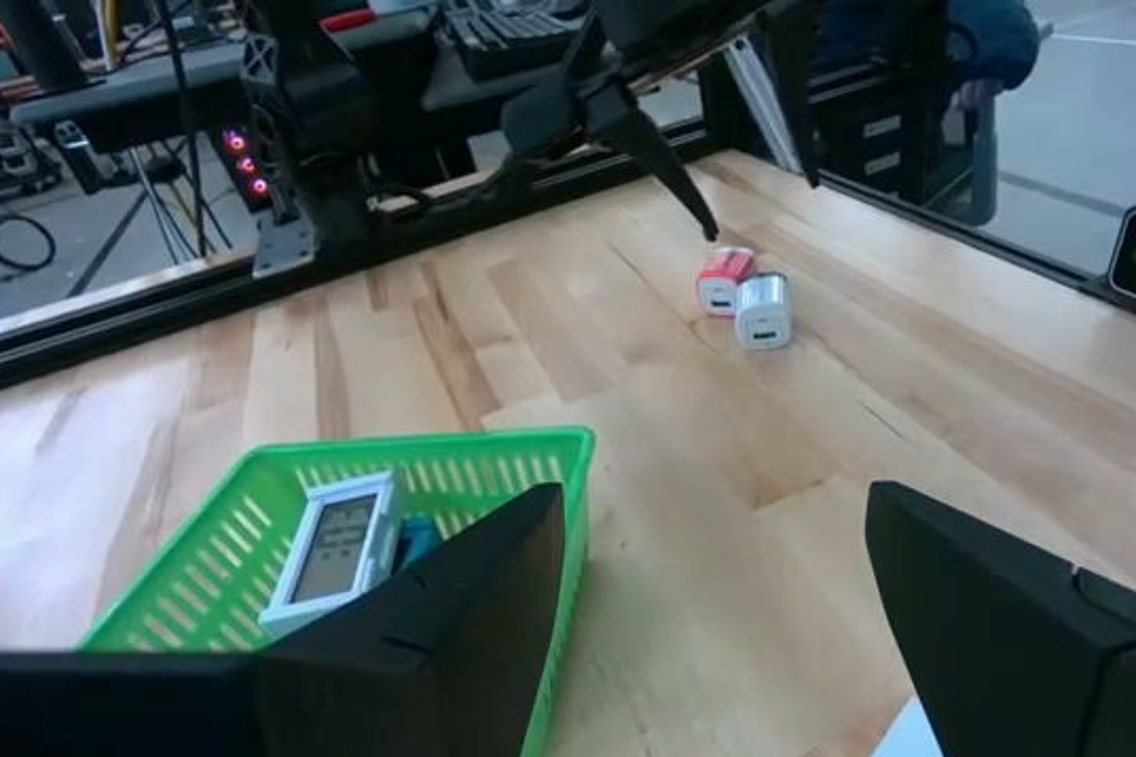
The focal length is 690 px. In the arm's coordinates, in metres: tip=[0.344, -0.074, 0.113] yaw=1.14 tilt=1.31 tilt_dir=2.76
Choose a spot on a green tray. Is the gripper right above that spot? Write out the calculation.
Green tray: at (229, 529)
Going straight down, the gripper lands: below the image
Gap right in the image ≈ -0.192 m
Gap up in the image ≈ 0.102 m
Image right, in the arm's axes = (cos(yaw), sin(yaw)) = (cos(1.14), sin(1.14)) = (0.418, 0.909)
Image up, in the arm's axes = (-sin(yaw), cos(yaw)) = (-0.909, 0.418)
Move = gap right · image right + gap up · image up = -0.192 · (0.418, 0.909) + 0.102 · (-0.909, 0.418) = (-0.173, -0.132) m
Target = tip + move = (0.344, -0.074) + (-0.173, -0.132) = (0.171, -0.206) m
Length of the move = √((-0.173)² + (-0.132)²) = 0.218 m
Lined up (within 0.02 m)? 0.218 ≥ 0.02, so no
